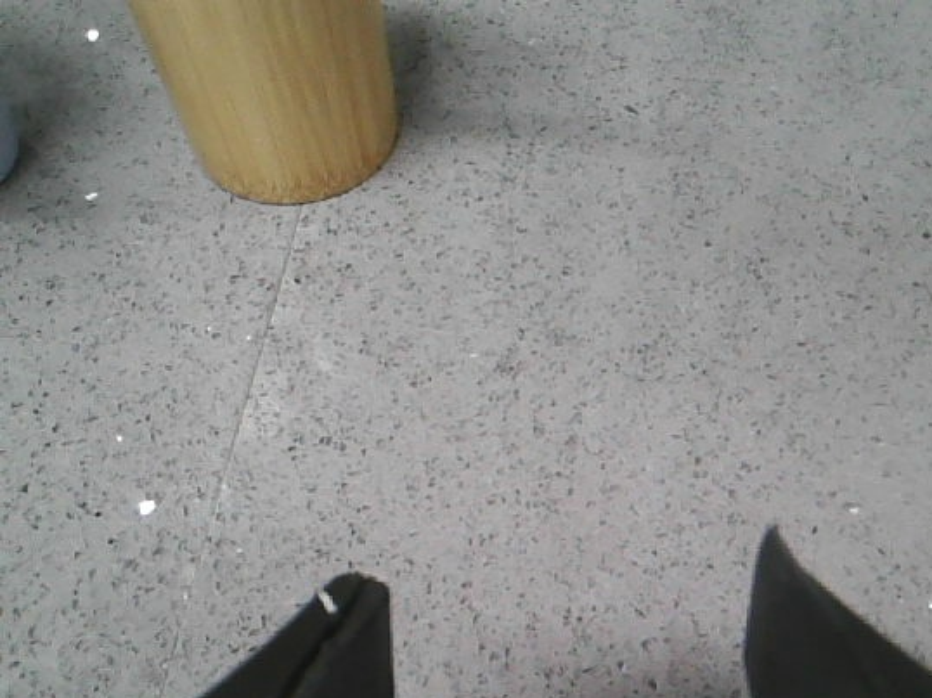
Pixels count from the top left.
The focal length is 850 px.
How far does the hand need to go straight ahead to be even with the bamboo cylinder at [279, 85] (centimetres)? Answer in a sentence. Only counting the approach direction, the bamboo cylinder at [279, 85] is forward of the fingertip plane by 19.7cm.
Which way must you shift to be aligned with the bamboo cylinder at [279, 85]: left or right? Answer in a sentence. To reach the bamboo cylinder at [279, 85], the hand has to go left.
